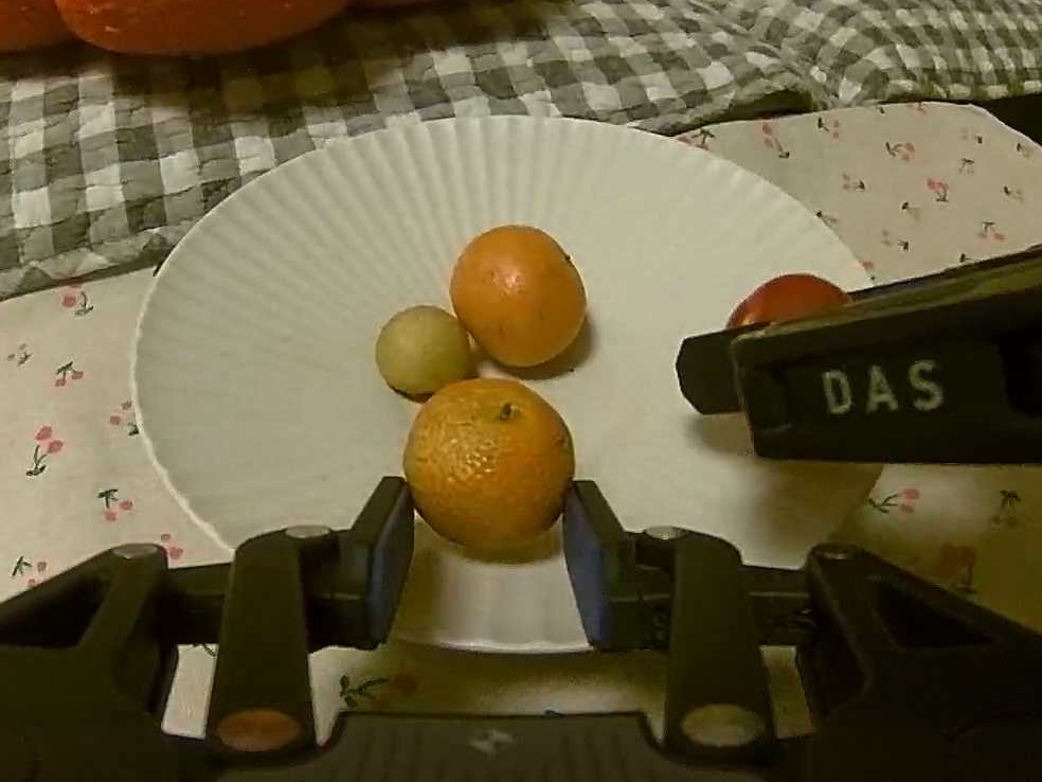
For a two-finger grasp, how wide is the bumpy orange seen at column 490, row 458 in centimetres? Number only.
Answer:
3.2
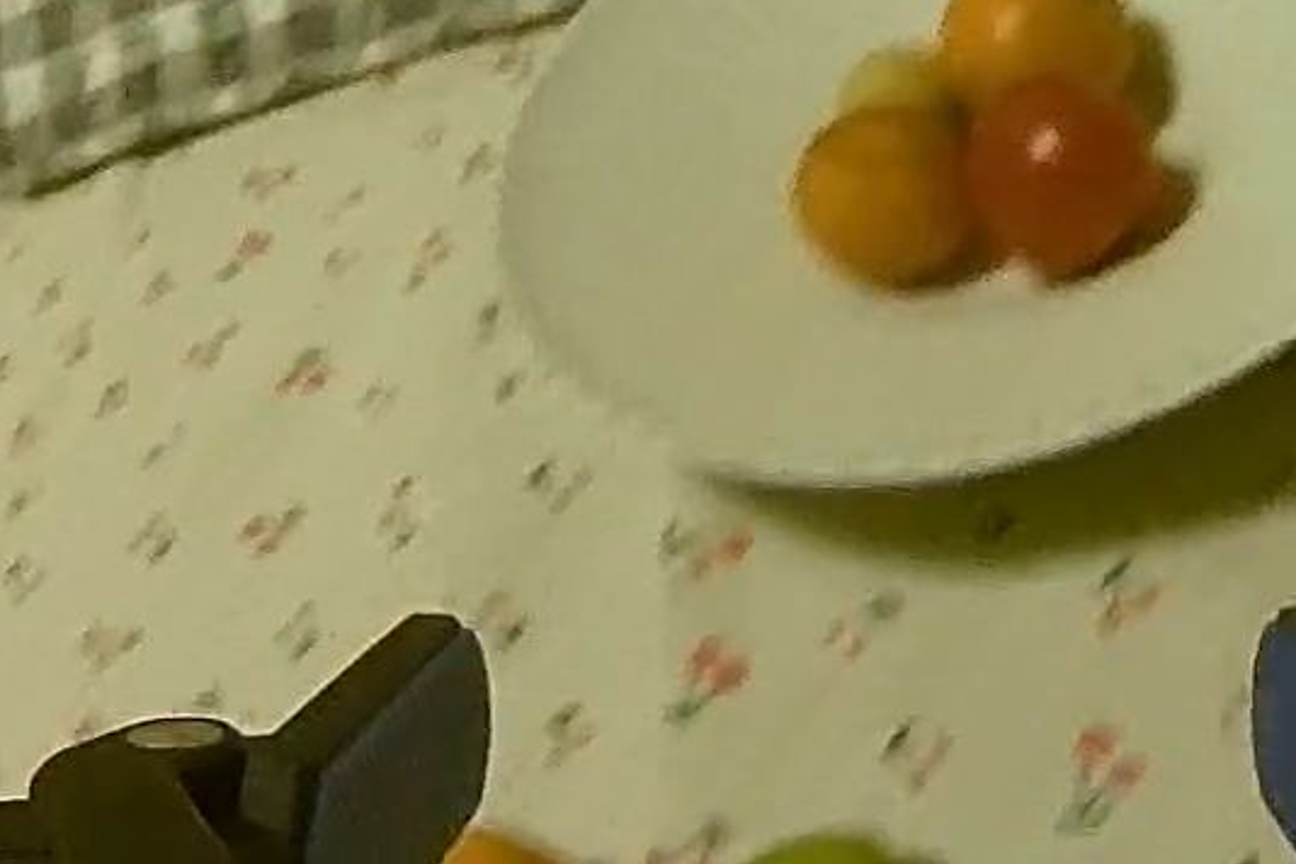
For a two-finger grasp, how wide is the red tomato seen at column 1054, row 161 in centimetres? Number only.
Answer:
3.7
